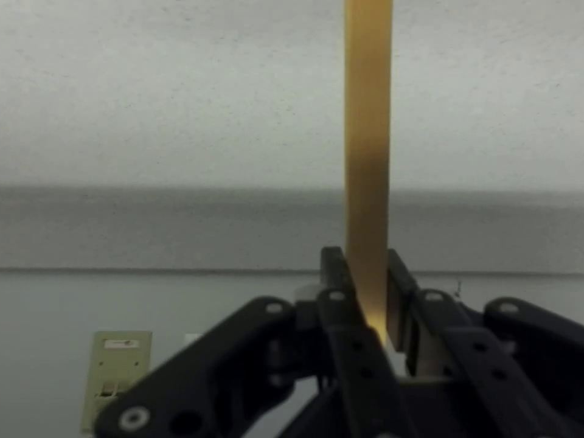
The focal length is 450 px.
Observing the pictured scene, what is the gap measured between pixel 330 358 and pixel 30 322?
1.936ft

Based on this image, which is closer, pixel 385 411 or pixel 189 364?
pixel 385 411

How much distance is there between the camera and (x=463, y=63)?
0.388 metres

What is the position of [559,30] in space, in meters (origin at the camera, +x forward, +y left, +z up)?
(0.359, -0.210, 0.148)

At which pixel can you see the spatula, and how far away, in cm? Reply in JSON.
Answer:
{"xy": [368, 121], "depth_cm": 12.9}

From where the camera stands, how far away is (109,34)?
0.348 m

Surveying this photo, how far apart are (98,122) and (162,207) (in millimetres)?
174

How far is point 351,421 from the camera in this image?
7.5 cm

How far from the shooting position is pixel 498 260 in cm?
61.6

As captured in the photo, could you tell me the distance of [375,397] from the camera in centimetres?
8.1

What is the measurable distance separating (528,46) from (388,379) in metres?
0.376

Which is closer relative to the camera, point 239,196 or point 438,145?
point 438,145

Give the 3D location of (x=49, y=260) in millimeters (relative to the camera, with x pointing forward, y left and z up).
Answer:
(583, 323, -56)

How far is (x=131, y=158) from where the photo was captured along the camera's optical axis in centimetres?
51.1

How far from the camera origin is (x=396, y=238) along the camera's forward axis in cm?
61.0

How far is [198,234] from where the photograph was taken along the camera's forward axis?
23.76 inches

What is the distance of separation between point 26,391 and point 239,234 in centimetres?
32.4

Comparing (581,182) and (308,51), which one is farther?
(581,182)
